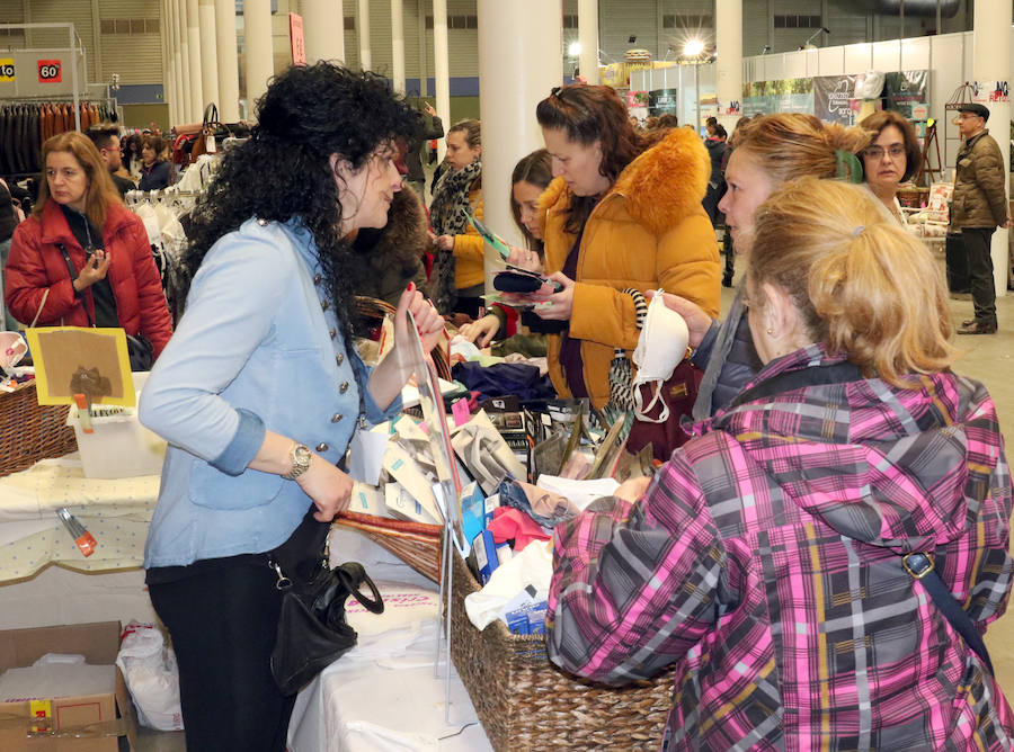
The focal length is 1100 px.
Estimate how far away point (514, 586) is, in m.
1.566
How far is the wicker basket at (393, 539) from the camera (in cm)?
195.8
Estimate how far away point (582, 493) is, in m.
1.877
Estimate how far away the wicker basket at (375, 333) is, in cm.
222.5
